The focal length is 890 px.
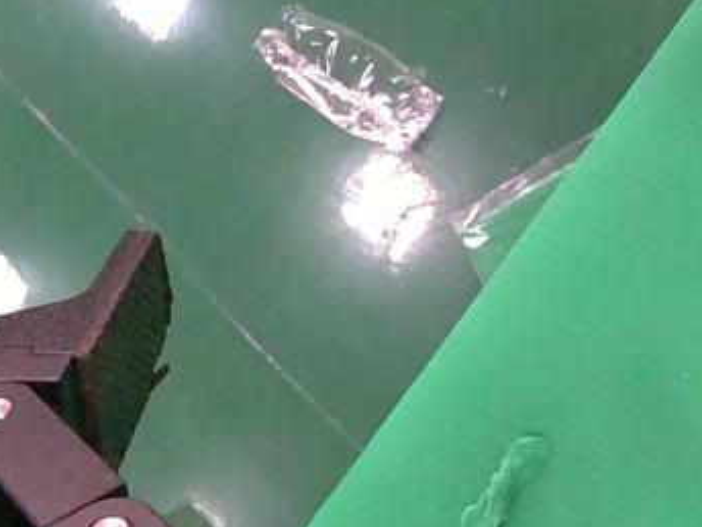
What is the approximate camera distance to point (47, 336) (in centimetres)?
12.4

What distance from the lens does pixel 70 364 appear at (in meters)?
0.118

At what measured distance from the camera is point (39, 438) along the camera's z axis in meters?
0.101

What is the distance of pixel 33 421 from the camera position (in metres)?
0.104
